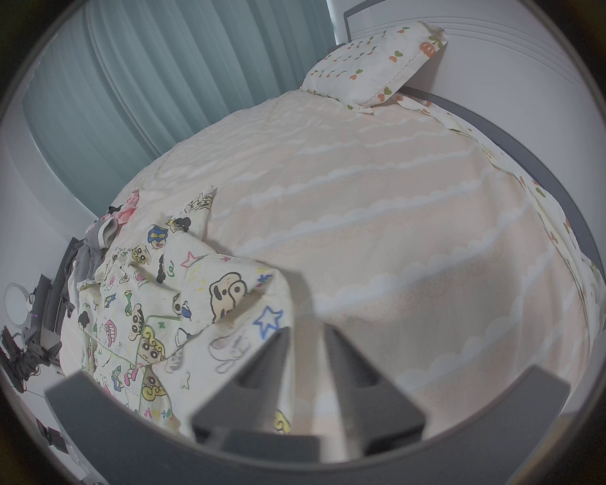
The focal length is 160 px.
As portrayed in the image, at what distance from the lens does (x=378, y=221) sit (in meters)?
0.152

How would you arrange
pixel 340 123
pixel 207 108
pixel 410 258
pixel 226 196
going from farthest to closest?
pixel 207 108
pixel 340 123
pixel 226 196
pixel 410 258

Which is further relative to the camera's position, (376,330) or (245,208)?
(245,208)

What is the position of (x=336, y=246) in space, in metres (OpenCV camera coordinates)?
(0.031, 0.004, 0.148)

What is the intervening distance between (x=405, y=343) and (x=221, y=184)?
32.8cm

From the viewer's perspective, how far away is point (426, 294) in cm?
10.8

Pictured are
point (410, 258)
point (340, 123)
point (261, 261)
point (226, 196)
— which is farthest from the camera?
point (340, 123)

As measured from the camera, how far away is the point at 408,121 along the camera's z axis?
27.1 centimetres

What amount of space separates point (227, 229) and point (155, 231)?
6.21 inches

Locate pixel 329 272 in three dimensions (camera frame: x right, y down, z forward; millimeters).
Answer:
(23, 25, 137)

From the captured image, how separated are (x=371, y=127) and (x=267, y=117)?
386mm

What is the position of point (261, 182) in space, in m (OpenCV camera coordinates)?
(-0.063, -0.090, 0.234)

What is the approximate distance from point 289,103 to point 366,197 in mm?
656

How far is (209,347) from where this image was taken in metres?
0.109

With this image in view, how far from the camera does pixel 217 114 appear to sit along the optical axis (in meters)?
0.966

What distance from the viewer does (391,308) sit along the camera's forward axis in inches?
4.32

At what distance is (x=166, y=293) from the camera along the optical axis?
148mm

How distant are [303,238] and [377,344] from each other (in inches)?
4.40

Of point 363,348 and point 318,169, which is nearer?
point 363,348

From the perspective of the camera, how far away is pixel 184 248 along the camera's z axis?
6.16 inches

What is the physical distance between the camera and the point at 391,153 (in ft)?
0.697

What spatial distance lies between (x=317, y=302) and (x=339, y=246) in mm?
54

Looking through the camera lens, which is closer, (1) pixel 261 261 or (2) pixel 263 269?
(2) pixel 263 269
